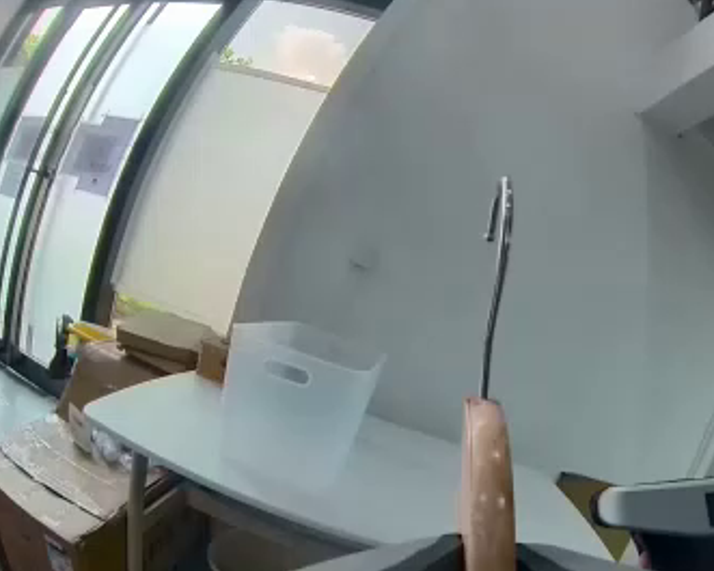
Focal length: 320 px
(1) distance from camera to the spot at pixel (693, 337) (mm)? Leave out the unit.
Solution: 1008
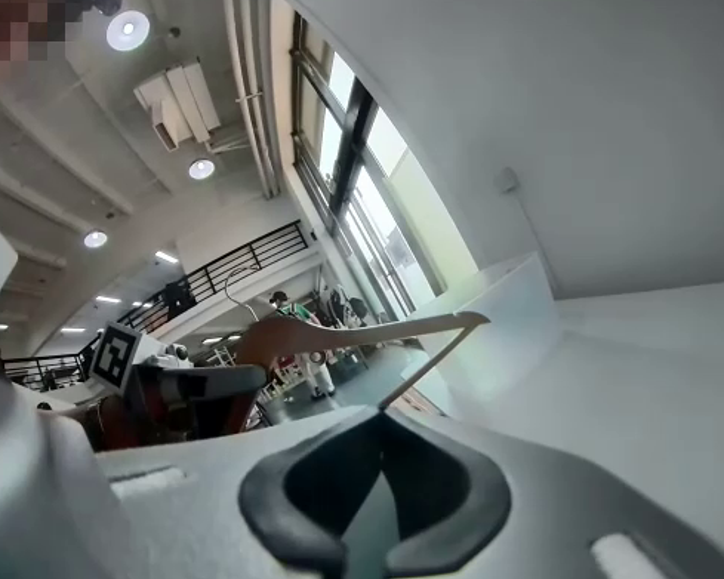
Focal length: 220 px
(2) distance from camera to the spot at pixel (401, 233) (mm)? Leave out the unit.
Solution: 2216
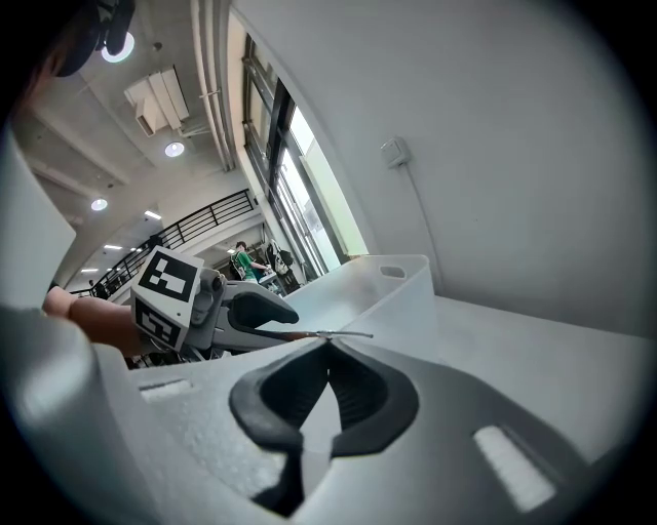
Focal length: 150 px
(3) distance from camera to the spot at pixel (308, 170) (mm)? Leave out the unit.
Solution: 1690
